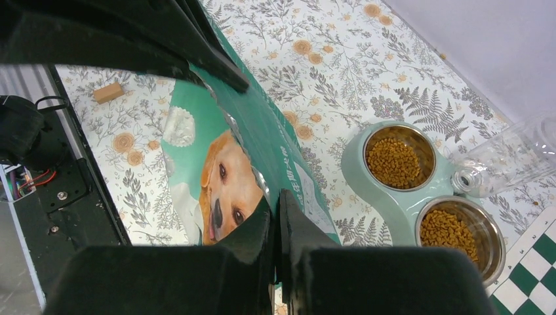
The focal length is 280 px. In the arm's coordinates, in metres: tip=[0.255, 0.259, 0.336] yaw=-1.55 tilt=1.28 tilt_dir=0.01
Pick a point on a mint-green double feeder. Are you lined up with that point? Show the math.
Mint-green double feeder: pixel (367, 190)
Where the gripper would land if lowered straight down: (275, 253)
Offset right in the picture ≈ 0.151 m
Offset up in the picture ≈ 0.096 m
Picture right, in the arm's axes = (cos(yaw), sin(yaw)) = (cos(-1.55), sin(-1.55)) = (0.021, -1.000)
Picture up, in the arm's axes = (-sin(yaw), cos(yaw)) = (1.000, 0.021)
Move = offset right × picture right + offset up × picture up = 0.151 × (0.021, -1.000) + 0.096 × (1.000, 0.021) = (0.099, -0.149) m
Goal = tip + move = (0.255, 0.259) + (0.099, -0.149) = (0.354, 0.110) m
Length of the move = √(0.099² + (-0.149)²) = 0.179 m
Lined up (within 0.02 m)? 0.179 ≥ 0.02, so no
